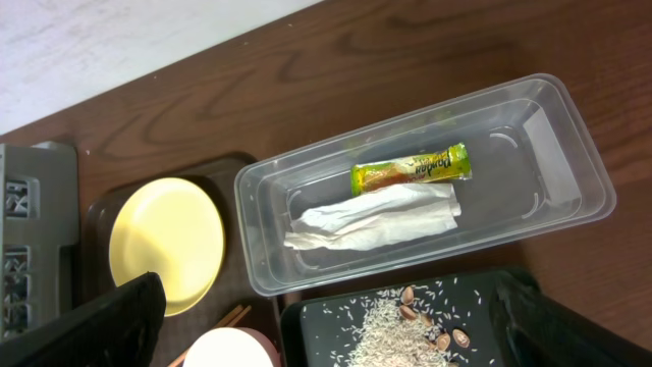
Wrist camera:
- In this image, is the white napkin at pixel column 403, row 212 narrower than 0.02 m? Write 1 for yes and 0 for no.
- 0
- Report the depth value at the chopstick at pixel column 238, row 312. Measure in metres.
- Roughly 0.422 m.
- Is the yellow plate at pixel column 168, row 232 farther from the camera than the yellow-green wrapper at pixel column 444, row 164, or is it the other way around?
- The yellow plate.
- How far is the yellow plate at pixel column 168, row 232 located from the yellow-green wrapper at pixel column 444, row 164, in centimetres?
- Roughly 38.3 cm.
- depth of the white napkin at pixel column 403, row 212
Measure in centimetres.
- Roughly 35.8 cm.
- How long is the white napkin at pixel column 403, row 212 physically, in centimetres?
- Roughly 19.6 cm.
